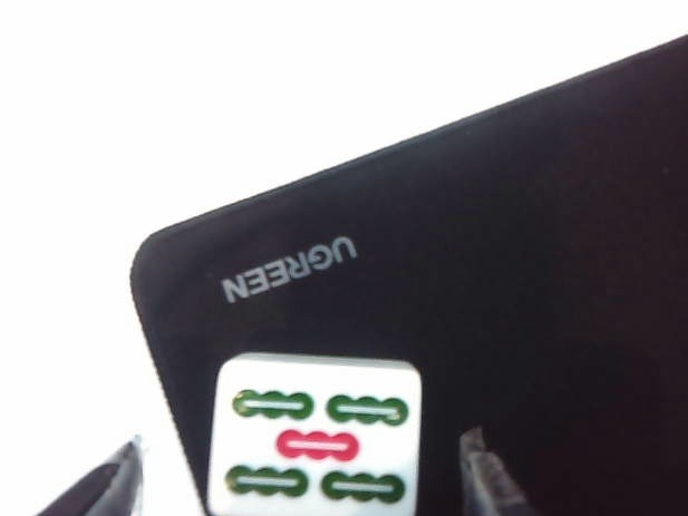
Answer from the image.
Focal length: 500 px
How far does the camera sit from the point at x=368, y=172? 13.7 cm.
Which one's nearer, the point at x=126, y=476 or the point at x=303, y=126? The point at x=126, y=476.
The point at x=583, y=299 — depth? 13.2 cm.
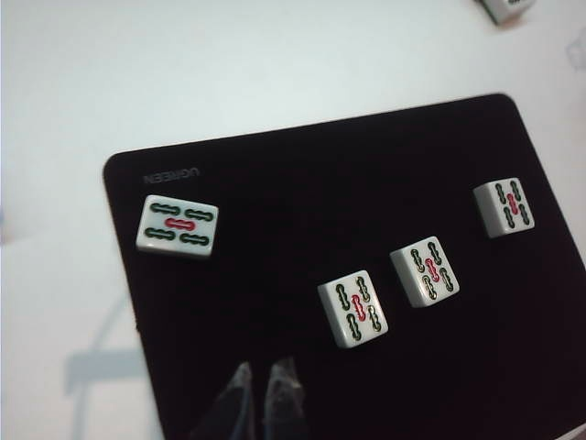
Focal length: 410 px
How far does the camera sit from the point at x=355, y=129? 33.7 cm.
Which one's nearer, the point at x=363, y=59 or the point at x=68, y=233? The point at x=68, y=233.
The point at x=555, y=257 — depth? 35.9 cm.
